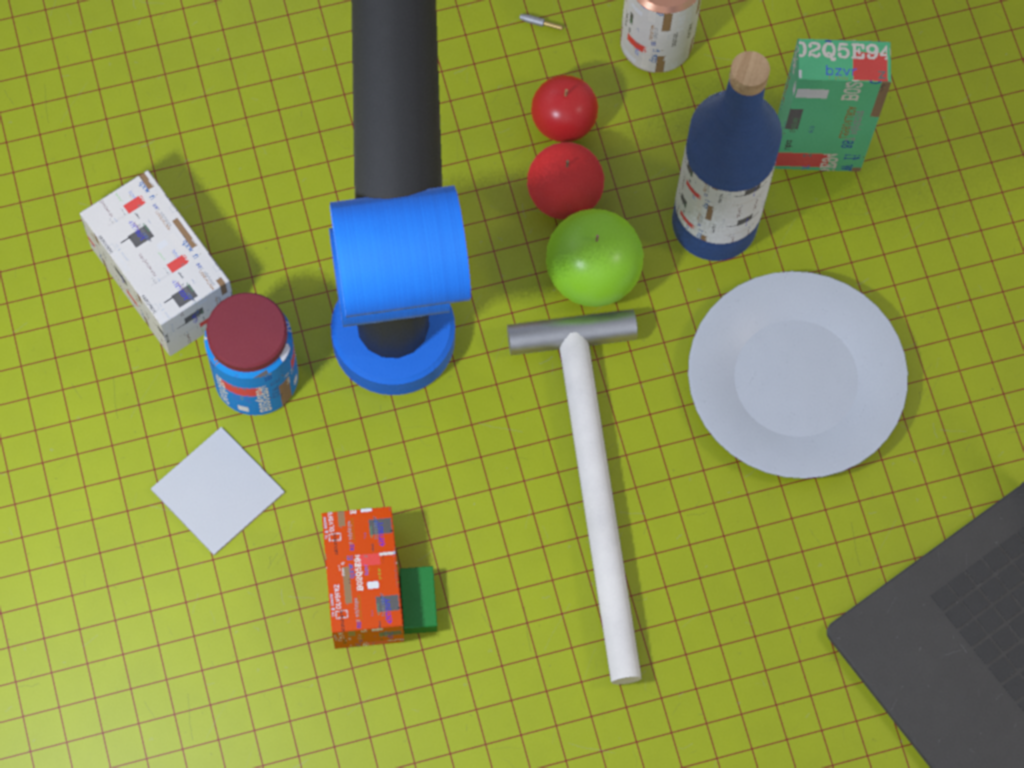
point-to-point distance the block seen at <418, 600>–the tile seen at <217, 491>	0.20 meters
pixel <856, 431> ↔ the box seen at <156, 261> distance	0.61 meters
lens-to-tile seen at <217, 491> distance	2.23 meters
